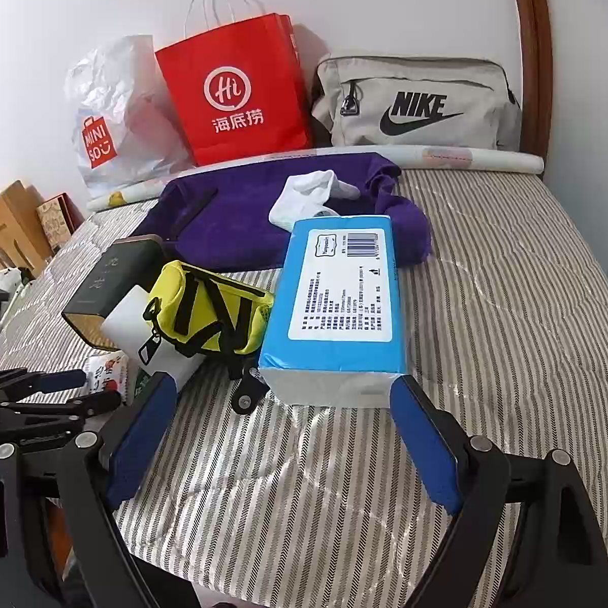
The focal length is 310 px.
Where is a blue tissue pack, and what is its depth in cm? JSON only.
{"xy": [333, 347], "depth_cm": 18.2}
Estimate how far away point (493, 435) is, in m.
0.168
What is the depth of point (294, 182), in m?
0.371
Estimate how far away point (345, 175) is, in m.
0.428
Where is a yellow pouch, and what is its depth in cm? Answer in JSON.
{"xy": [206, 313], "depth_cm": 23.1}
